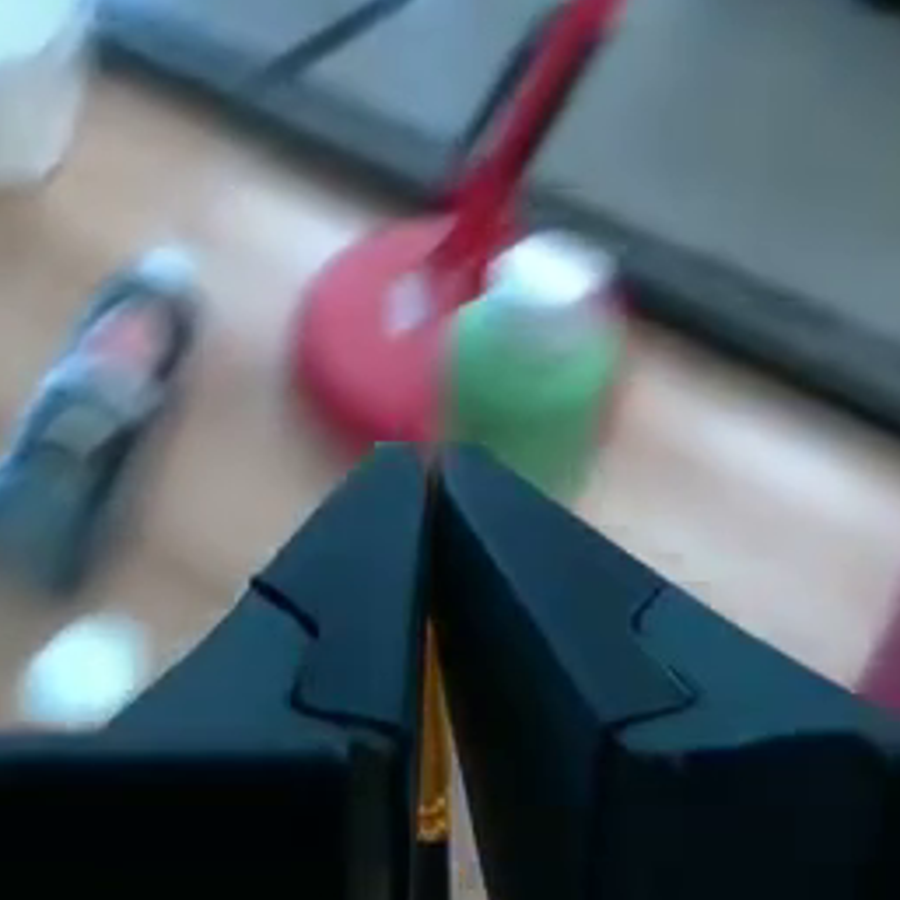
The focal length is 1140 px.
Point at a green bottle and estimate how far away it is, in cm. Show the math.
Position in the image: (537, 351)
Edges: (450, 330), (616, 385)
Size in pixels = √((616 − 450)² + (385 − 330)²) = 175 px
Physical size ≈ 5.0 cm
Distance = focal length × physical size ÷ size in pixels = 1140 × 5.0 ÷ 175 = 32.6 cm
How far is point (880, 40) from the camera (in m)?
2.44
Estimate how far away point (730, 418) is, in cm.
49.5
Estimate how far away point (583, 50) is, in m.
0.45
